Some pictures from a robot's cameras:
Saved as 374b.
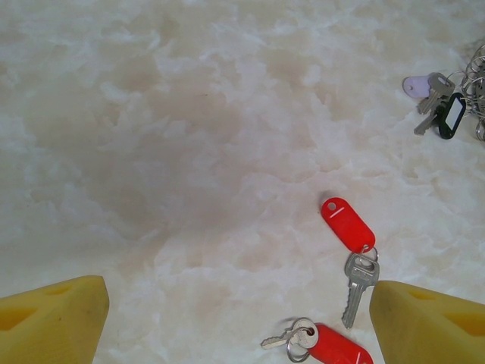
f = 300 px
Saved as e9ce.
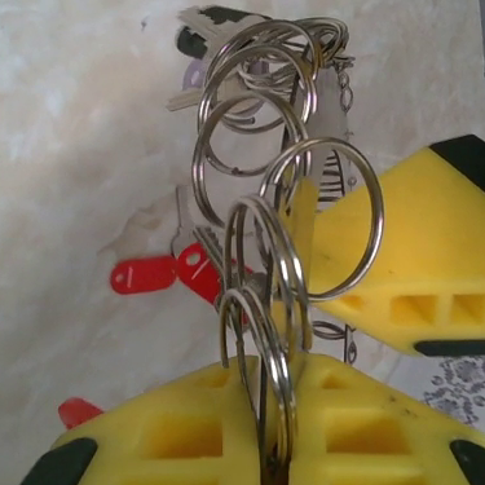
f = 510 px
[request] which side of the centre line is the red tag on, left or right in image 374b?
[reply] right
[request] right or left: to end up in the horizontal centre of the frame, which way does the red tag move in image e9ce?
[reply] right
